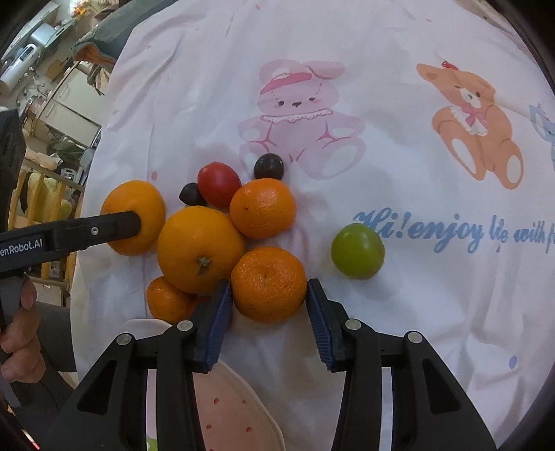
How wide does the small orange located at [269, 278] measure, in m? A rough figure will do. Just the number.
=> 0.04
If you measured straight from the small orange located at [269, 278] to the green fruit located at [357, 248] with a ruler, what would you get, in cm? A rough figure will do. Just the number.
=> 5
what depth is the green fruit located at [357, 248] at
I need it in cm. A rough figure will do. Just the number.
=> 11
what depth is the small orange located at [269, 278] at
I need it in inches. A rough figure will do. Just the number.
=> 4
